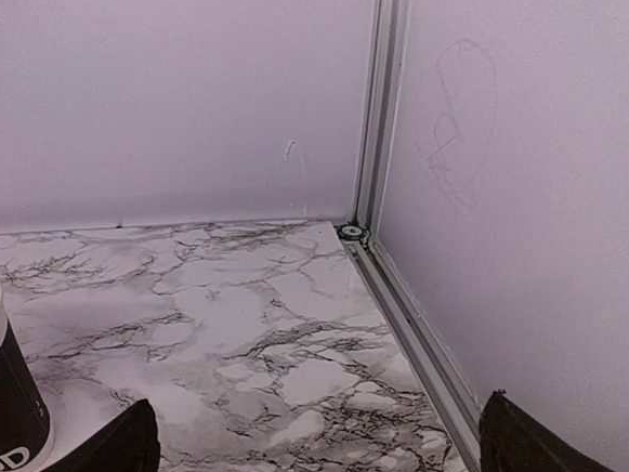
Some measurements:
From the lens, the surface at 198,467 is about 0.19 meters away.
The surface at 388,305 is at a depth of 0.36 meters.
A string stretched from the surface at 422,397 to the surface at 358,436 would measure 0.06 meters.
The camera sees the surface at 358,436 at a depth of 0.22 meters.
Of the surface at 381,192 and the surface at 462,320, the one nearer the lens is the surface at 462,320.
